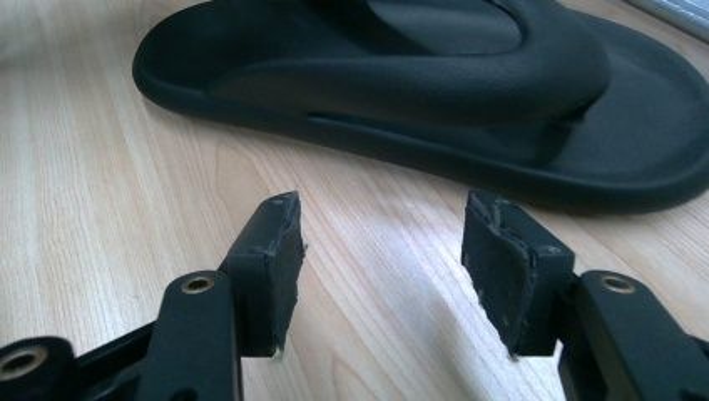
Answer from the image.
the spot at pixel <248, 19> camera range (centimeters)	21
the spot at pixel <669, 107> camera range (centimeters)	16
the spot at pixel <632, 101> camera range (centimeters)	16
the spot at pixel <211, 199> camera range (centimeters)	18
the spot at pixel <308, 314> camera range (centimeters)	15
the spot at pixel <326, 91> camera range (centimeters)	15
